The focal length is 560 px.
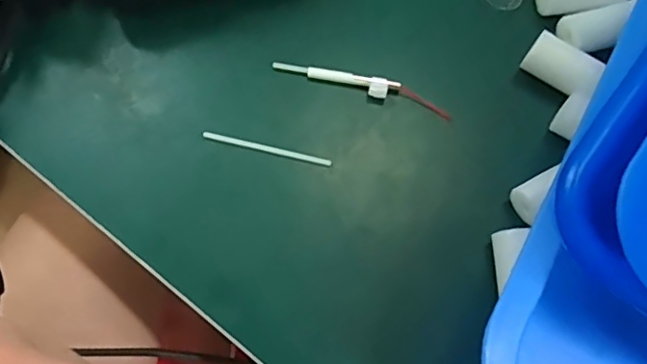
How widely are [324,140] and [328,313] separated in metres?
0.079

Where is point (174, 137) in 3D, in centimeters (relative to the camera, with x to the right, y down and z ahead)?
(-6.9, -2.1, 25.9)

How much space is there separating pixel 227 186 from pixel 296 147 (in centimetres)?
3.6

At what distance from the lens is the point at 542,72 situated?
0.258 meters

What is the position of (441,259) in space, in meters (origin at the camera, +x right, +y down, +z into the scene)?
(0.053, 0.035, 0.248)

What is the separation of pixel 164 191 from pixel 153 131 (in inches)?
1.13

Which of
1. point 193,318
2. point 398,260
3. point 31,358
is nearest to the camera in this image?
point 31,358

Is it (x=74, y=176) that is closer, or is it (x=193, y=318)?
(x=74, y=176)

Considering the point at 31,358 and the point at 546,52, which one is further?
the point at 546,52

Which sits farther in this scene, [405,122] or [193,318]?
[193,318]

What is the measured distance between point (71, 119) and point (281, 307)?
0.428 ft

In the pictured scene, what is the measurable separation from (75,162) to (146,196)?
3.7cm

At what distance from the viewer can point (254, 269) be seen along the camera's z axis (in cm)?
24.8

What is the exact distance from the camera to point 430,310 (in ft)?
0.794

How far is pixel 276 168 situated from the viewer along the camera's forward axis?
25.7cm

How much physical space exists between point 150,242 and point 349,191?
0.092m

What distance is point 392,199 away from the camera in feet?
0.838

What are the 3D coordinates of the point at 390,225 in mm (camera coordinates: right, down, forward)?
(31, 20, 253)

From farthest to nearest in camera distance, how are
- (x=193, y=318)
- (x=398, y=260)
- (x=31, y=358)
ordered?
(x=193, y=318) → (x=398, y=260) → (x=31, y=358)

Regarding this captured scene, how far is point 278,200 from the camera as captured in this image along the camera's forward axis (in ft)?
0.840

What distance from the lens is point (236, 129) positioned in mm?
260

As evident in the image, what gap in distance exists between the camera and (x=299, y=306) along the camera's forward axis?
24.5 centimetres

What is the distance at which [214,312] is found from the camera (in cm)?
23.9
